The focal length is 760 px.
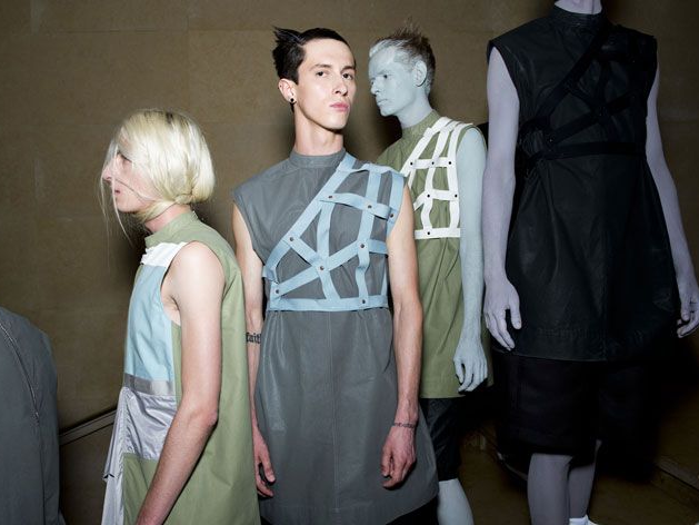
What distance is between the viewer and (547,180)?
73.6 inches

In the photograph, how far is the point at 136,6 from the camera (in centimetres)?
438

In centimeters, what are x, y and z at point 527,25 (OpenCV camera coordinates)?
(46, -61, 196)

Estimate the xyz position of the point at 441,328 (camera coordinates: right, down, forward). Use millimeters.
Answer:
(273, 196, 2251)

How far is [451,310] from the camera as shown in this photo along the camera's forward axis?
7.40 feet

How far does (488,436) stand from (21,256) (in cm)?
286

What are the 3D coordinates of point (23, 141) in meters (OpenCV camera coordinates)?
(-1.89, -0.70, 4.38)

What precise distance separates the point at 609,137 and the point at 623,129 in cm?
5

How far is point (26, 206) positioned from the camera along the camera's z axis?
4.42m

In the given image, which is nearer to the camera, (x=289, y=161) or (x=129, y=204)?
(x=129, y=204)

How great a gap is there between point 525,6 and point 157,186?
145 inches

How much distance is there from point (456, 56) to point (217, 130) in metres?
1.50

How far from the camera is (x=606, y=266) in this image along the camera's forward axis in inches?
72.8

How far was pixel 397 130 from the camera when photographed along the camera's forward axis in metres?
4.46

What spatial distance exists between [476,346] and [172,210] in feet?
2.93

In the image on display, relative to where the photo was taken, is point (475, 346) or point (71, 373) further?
point (71, 373)

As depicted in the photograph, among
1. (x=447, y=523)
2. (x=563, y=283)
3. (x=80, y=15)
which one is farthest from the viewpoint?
(x=80, y=15)

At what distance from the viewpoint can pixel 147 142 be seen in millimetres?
1504

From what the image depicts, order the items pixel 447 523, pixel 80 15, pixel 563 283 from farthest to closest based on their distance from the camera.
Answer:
pixel 80 15, pixel 447 523, pixel 563 283

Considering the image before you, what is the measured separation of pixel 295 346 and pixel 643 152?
1009 millimetres

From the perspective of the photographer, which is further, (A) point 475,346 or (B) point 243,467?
(A) point 475,346

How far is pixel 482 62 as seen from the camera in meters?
4.60

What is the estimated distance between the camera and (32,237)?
4443mm
